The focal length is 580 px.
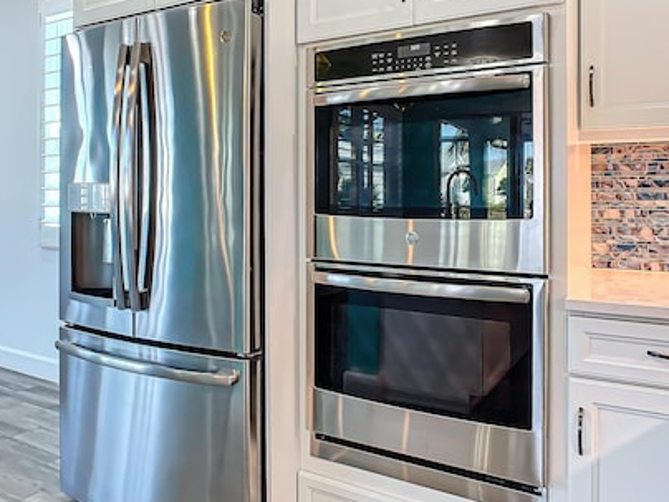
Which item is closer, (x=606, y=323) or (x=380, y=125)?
(x=606, y=323)

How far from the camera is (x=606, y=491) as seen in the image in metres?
1.57

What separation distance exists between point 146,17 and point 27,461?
210cm

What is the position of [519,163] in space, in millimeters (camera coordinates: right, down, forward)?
(510, -244, 1583)

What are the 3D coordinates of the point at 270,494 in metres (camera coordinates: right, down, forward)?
(-0.20, 0.78, 1.97)

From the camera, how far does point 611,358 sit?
154 cm

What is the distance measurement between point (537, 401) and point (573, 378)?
0.39 ft

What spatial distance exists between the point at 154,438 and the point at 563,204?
5.03 ft

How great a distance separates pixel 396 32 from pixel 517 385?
110 centimetres

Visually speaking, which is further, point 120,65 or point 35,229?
point 35,229

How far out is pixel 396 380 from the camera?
1.86 meters

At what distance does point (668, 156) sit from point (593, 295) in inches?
27.0

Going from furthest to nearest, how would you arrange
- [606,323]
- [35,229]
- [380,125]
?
[35,229] > [380,125] > [606,323]

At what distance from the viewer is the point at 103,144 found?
2105 mm

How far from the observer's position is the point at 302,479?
6.79ft

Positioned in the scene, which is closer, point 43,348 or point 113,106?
point 113,106

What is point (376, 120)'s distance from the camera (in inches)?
71.4

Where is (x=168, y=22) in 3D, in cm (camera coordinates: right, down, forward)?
(-56, -77, 192)

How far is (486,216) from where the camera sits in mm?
1643

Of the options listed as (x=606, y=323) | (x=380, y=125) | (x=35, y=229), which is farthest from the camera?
(x=35, y=229)

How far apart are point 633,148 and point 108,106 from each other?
6.09 feet

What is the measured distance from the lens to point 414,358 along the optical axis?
182 centimetres

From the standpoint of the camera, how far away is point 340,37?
1864mm
